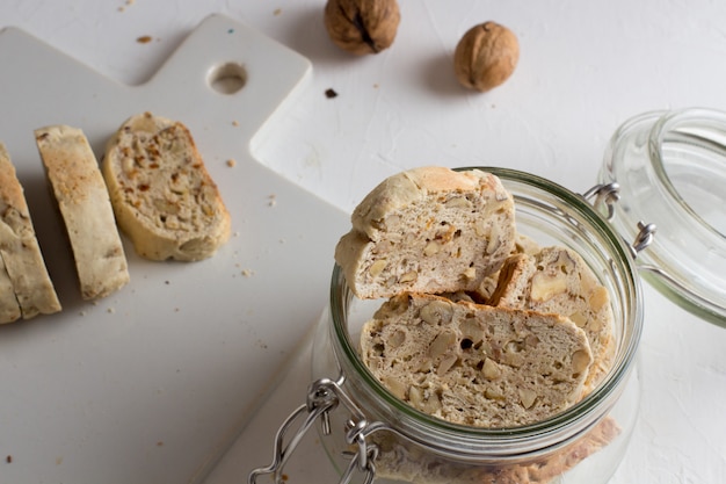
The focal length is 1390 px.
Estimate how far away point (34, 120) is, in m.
0.645
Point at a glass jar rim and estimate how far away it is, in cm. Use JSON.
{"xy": [545, 426], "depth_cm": 46.8}
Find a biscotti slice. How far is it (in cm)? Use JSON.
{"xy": [474, 359], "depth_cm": 49.7}
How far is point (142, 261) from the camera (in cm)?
60.7
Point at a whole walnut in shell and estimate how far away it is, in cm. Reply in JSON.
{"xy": [486, 56], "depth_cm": 67.0}
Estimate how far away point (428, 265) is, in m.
0.512
